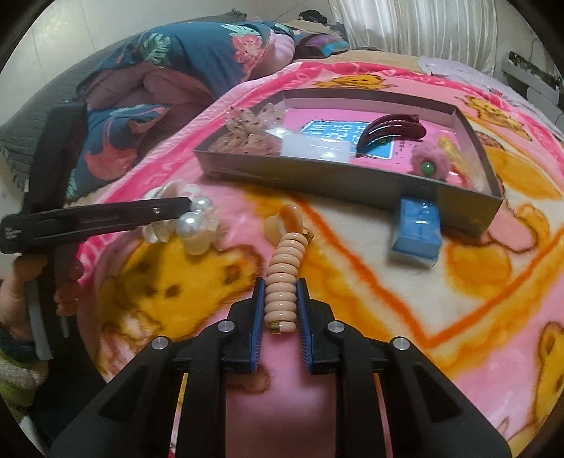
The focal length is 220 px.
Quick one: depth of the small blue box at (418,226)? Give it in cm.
11.3
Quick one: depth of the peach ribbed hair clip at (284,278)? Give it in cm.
11.3
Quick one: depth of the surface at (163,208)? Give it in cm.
15.7
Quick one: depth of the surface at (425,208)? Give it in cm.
12.1
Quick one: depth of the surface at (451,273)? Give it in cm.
10.9
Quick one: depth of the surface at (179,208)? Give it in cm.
17.0
